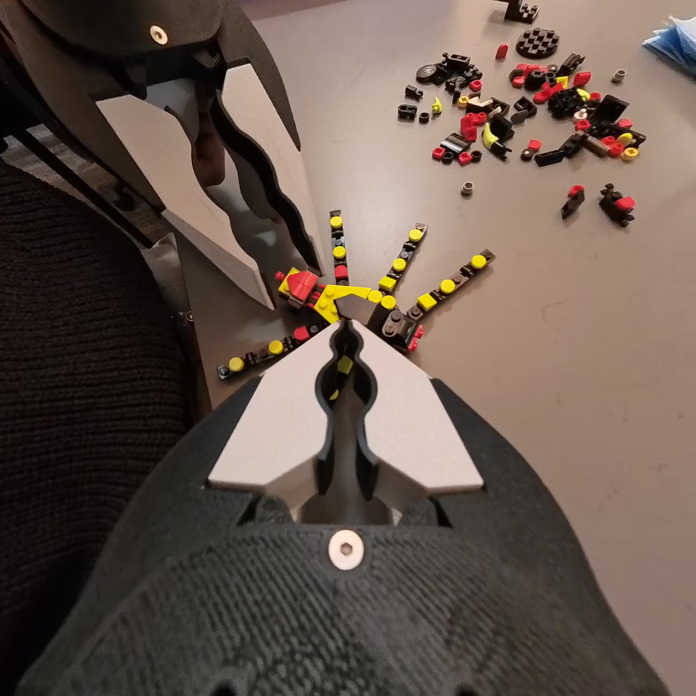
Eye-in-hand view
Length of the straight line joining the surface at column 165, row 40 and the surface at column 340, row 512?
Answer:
22 cm
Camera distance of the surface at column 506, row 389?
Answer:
16 cm
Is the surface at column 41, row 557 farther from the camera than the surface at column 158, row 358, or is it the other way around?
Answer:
the surface at column 158, row 358
